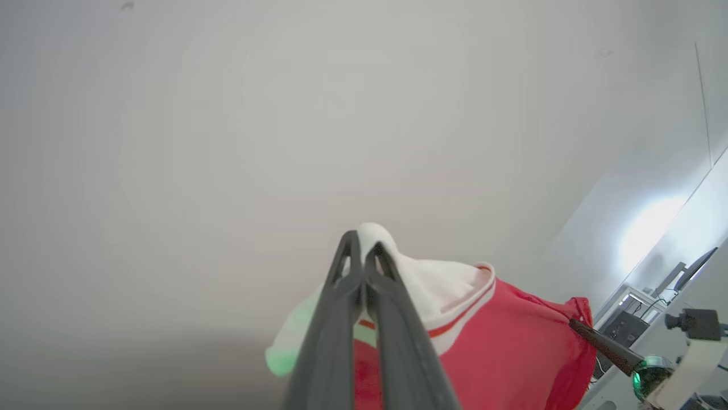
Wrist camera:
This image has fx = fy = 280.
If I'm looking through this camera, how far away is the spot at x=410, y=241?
39.1 cm.

